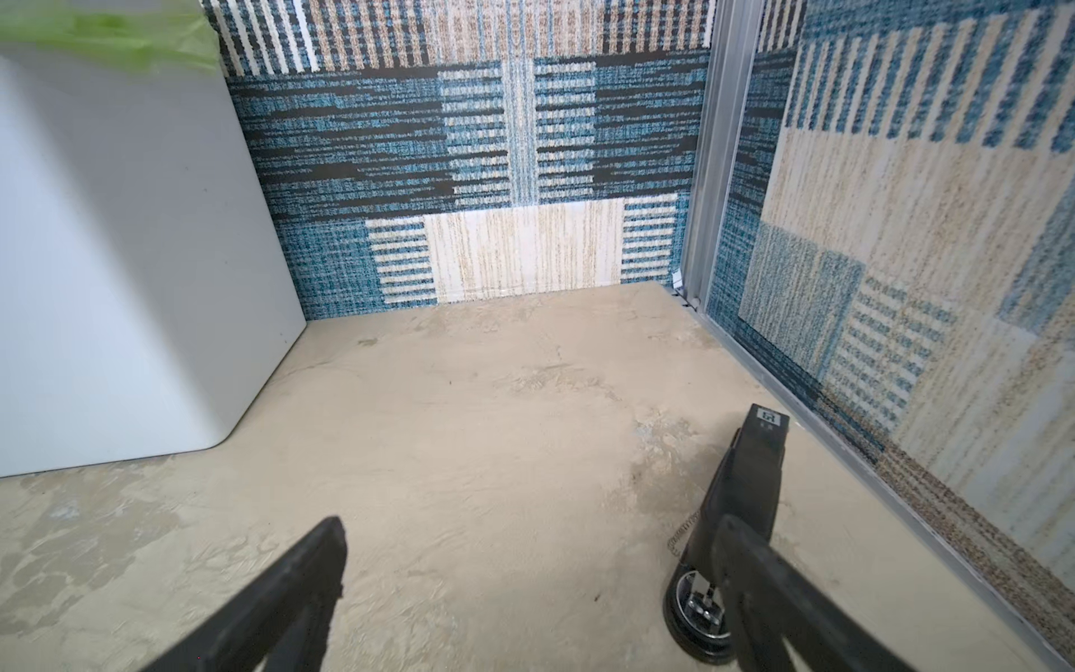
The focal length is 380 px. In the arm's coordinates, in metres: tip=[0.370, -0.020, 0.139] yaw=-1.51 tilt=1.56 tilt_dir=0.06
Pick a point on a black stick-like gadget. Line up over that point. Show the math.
Black stick-like gadget: pixel (751, 465)
Where the gripper would land: below the image
Error right in the image ~ 0.110 m
Error up in the image ~ 0.079 m
Image right, in the arm's axes = (cos(yaw), sin(yaw)) = (cos(-1.51), sin(-1.51)) = (0.061, -0.998)
Image up, in the arm's axes = (-sin(yaw), cos(yaw)) = (0.998, 0.061)
Move = error right * image right + error up * image up = 0.110 * (0.061, -0.998) + 0.079 * (0.998, 0.061) = (0.086, -0.105) m
Goal = tip + move = (0.370, -0.020) + (0.086, -0.105) = (0.456, -0.125) m
Length of the move = sqrt(0.086**2 + (-0.105)**2) = 0.136 m
Lined up before moving (within 0.02 m)? 0.136 >= 0.02, so no
